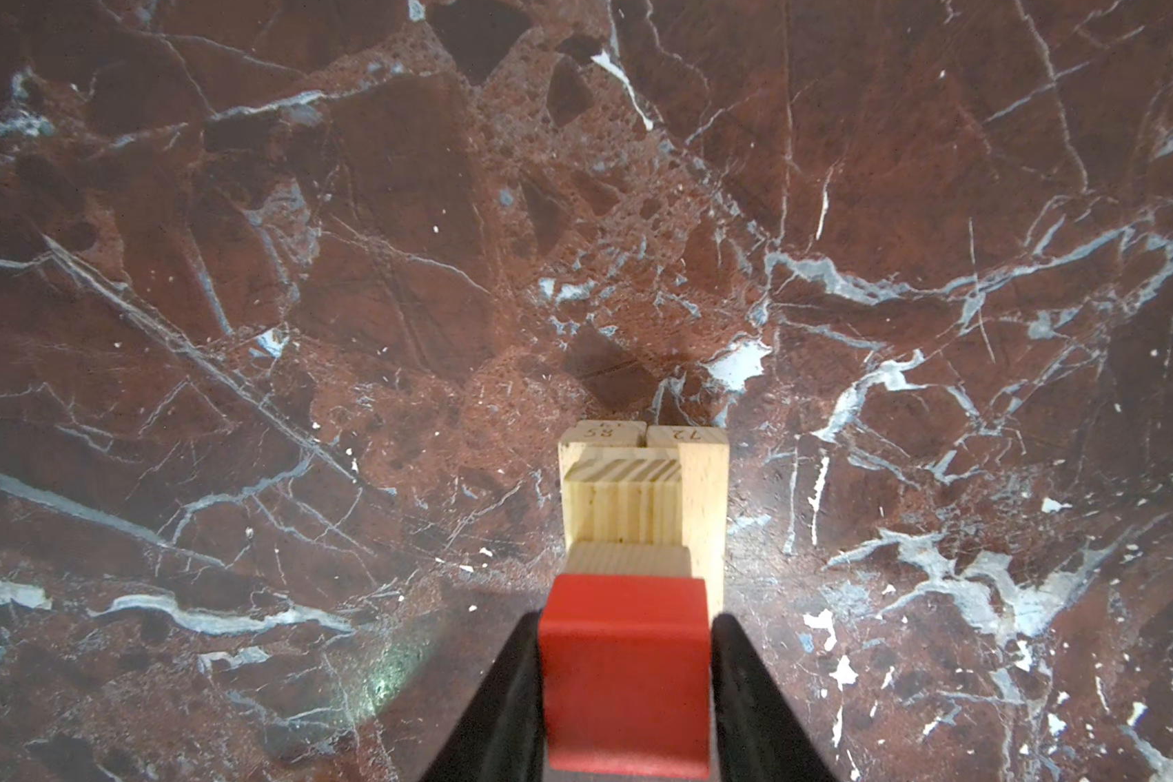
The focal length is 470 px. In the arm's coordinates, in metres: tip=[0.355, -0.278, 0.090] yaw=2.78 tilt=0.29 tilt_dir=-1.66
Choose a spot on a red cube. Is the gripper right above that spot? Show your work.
Red cube: pixel (626, 629)
Spot straight below the gripper: (631, 648)
Error right in the image ≈ 0.000 m
Error up in the image ≈ 0.012 m
Image right, in the arm's axes = (cos(yaw), sin(yaw)) = (cos(2.78), sin(2.78)) = (-0.935, 0.354)
Image up, in the arm's axes = (-sin(yaw), cos(yaw)) = (-0.354, -0.935)
Move = error right × image right + error up × image up = 0.000 × (-0.935, 0.354) + 0.012 × (-0.354, -0.935) = (-0.004, -0.011) m
New position = tip + move = (0.355, -0.278) + (-0.004, -0.011) = (0.351, -0.289) m
Distance to move = √((-0.004)² + (-0.011)²) = 0.012 m
Lined up (within 0.02 m)? 0.012 < 0.02, so yes
